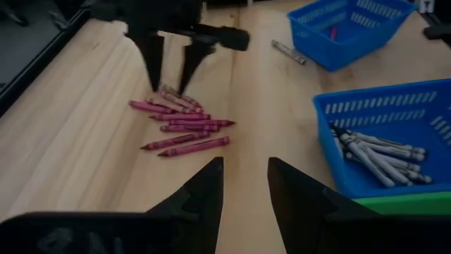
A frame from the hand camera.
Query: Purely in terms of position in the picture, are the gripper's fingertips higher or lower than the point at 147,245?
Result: In the picture, the gripper's fingertips appear higher than the point at 147,245.
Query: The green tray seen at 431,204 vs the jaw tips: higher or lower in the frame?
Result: In the frame, the green tray seen at 431,204 appears lower than the jaw tips.
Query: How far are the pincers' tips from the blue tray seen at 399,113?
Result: 24.3 centimetres from the fingertips.
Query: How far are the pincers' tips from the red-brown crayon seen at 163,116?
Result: 23.9 centimetres from the fingertips.
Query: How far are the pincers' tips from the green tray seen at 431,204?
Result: 16.3 centimetres from the fingertips.
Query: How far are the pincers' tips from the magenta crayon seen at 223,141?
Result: 17.7 centimetres from the fingertips.
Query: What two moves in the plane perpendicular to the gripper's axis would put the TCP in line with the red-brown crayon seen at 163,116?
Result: It's 10.0 centimetres left and 3.9 centimetres down.
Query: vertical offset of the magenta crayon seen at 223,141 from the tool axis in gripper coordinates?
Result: Move the gripper 5.7 centimetres down.
